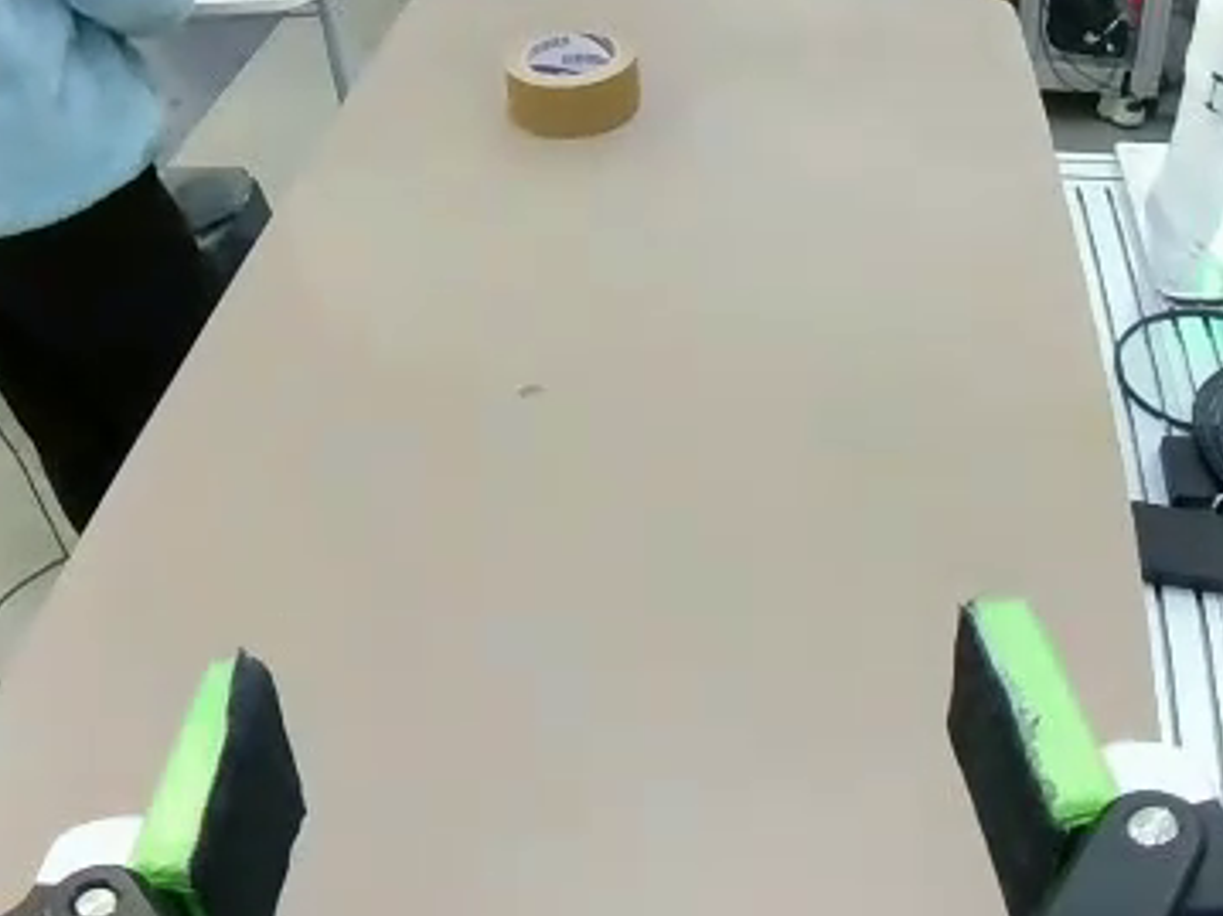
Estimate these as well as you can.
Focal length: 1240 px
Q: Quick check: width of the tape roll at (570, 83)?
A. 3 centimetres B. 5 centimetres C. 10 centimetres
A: C.
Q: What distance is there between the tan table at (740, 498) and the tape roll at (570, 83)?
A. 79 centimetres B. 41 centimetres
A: B.
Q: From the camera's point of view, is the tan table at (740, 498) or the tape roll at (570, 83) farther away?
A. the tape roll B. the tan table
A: A.
